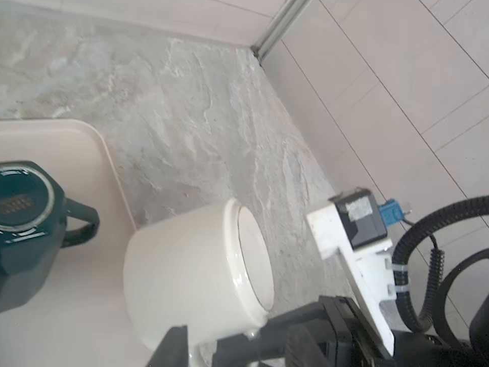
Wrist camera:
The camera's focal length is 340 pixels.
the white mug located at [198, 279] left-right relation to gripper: left
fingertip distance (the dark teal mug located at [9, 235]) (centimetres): 18
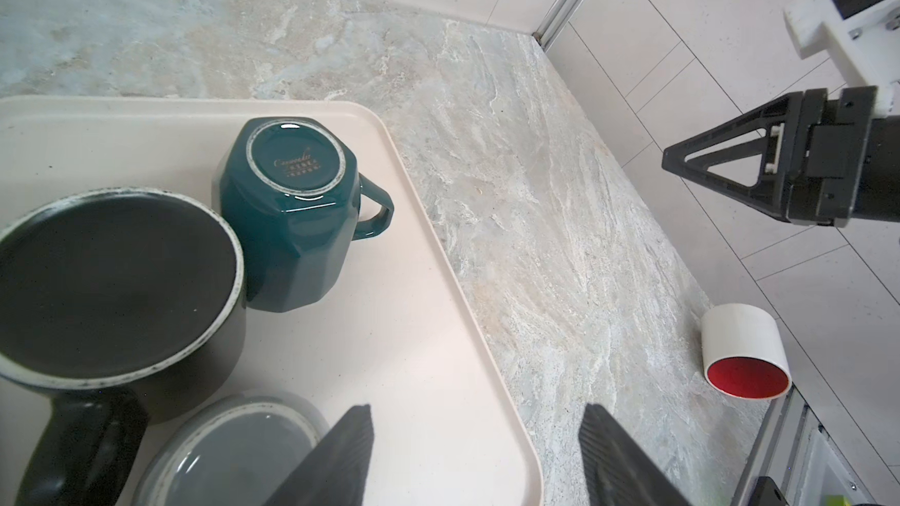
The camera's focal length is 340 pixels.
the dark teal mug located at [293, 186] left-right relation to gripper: left
